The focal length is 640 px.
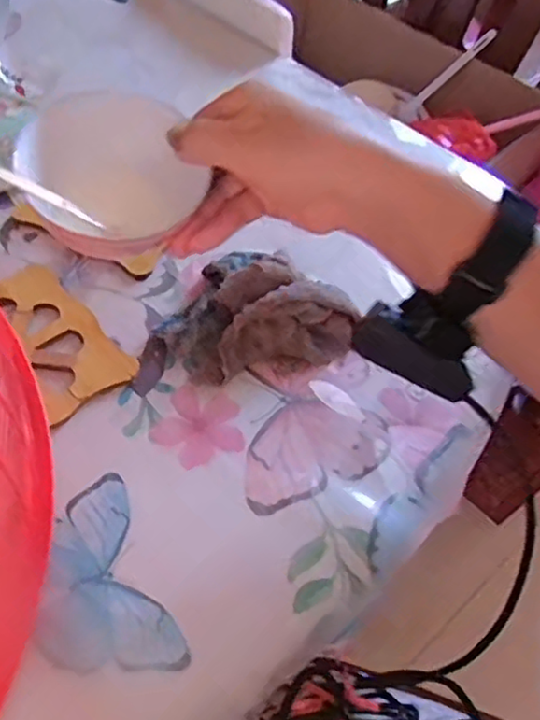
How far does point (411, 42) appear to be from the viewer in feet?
3.485

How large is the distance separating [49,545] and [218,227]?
0.719 feet

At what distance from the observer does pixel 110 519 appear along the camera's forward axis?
39.1 centimetres

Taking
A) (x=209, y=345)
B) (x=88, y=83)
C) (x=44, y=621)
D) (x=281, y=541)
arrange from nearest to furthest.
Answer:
(x=44, y=621) → (x=281, y=541) → (x=209, y=345) → (x=88, y=83)

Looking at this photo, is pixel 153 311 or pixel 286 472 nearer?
pixel 286 472

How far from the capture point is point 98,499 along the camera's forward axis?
397 millimetres

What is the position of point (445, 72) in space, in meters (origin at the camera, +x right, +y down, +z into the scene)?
(0.251, -0.427, 1.042)

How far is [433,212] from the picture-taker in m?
0.344

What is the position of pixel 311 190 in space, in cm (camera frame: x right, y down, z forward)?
(1.9, -8.9, 35.3)

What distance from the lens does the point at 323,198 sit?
1.165ft

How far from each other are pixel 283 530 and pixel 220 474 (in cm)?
5.6

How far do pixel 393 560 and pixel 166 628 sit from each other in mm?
152

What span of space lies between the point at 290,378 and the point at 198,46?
22.16 inches

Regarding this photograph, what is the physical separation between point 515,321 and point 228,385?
19.3cm

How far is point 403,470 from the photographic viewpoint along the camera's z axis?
456 mm

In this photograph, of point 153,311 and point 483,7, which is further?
point 483,7

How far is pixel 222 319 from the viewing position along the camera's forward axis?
0.481m

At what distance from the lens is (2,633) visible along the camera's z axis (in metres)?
0.333

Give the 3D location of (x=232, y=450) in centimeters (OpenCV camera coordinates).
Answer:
(-2.8, 6.4, 44.1)

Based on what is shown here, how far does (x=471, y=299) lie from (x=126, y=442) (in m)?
0.234

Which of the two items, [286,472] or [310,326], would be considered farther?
[310,326]

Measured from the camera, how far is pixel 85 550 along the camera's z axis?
375mm

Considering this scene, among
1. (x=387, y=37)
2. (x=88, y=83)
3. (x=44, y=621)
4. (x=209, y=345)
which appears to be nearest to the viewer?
(x=44, y=621)
